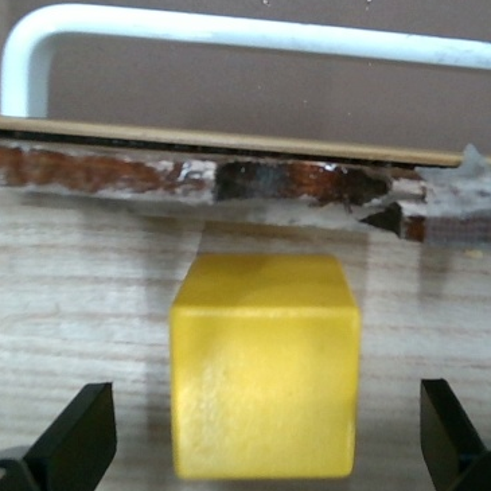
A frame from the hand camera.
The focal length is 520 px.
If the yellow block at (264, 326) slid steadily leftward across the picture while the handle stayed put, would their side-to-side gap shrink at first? Yes
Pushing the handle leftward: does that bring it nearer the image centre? No
